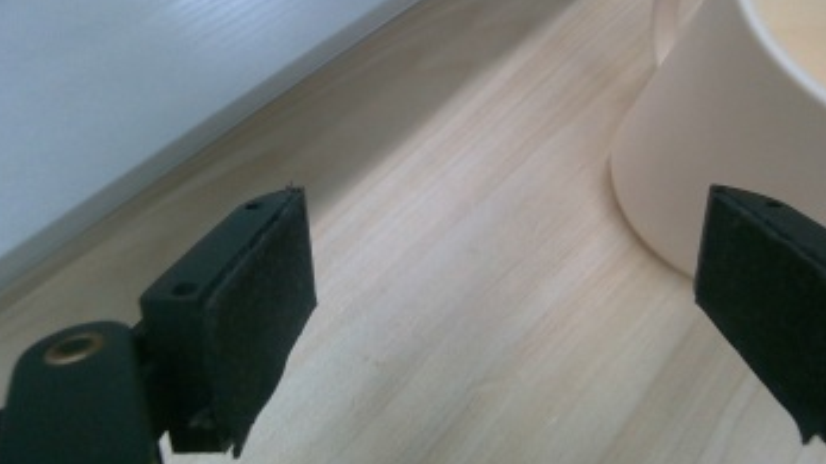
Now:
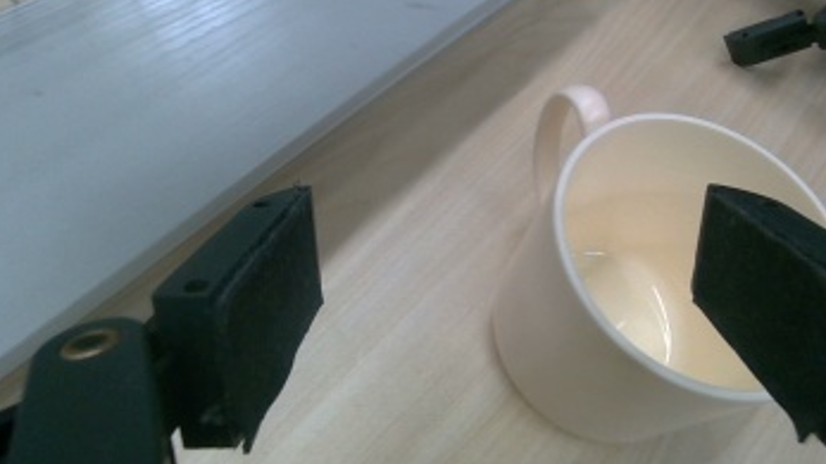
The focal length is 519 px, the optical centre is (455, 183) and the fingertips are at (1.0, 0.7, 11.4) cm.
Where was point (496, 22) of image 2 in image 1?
out of view
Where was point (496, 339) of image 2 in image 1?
[615, 191]
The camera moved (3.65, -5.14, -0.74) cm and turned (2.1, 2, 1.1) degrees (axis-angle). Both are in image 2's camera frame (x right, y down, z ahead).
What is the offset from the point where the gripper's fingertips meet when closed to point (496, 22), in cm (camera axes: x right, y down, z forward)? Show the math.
Same point in image 1: out of view, so can't triangulate
Estimated depth: about 30.1 cm
Right of the camera = (x - centre x) * depth / focal length = (496 - 455) * 30.1 / 519 = 2.4 cm
Down from the camera = (y - centre y) * depth / focal length = (22 - 183) * 30.1 / 519 = -9.3 cm
From the fingertips = (right, down, depth) - fingertips = (2.4, -9.3, 30.1) - (1.0, 0.7, 11.4) = (1.4, -10.0, 18.7) cm
Is that point where the fingertips would close? no
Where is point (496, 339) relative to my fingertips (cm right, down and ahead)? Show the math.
Same point in image 1: (615, 191)
Lens distortion: small
With the camera's turn undone = (615, 191) rotated by (-2.1, -2, -1.1) degrees = (596, 207)
Parallax in y = 207 - 339 = -132 px
Pixels from centre = 207 - 183 = 24 px
Depth = (focal length * move down - pixels from centre * move ahead) / parallax = (519 * (-5.14) - 24 * (-0.74)) / (-132) = (-2667.66 - (-17.76)) / (-132) = -2649.9 / (-132) = 20.1 cm
Right of the camera = (x - centre x) * depth / focal length = (496 - 455) * 20.1 / 519 = 1.6 cm
Down from the camera = (y - centre y) * depth / focal length = (339 - 183) * 20.1 / 519 = 6.0 cm
From the fingertips = (right, down, depth) - fingertips = (1.6, 6.0, 20.1) - (1.0, 0.7, 11.4) = (0.6, 5.3, 8.7) cm
Is that point where the fingertips would close? no
